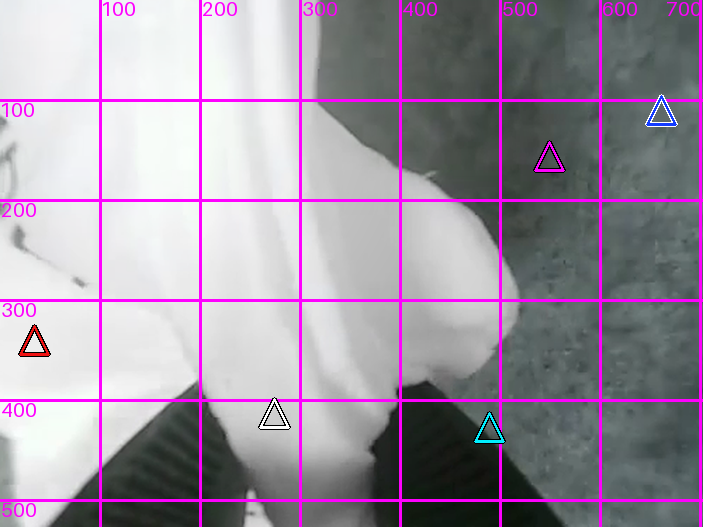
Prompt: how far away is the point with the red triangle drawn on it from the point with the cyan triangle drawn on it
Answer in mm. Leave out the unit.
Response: 117

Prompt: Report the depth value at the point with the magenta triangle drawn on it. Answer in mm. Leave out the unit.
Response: 145

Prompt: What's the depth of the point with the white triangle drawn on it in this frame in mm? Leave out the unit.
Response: 103

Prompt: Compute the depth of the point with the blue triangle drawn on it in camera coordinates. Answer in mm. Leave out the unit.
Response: 138

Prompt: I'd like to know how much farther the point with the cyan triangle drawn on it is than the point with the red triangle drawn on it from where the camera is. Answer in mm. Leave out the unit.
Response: 37

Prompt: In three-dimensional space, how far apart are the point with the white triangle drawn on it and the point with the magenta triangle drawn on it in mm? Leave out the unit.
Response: 86

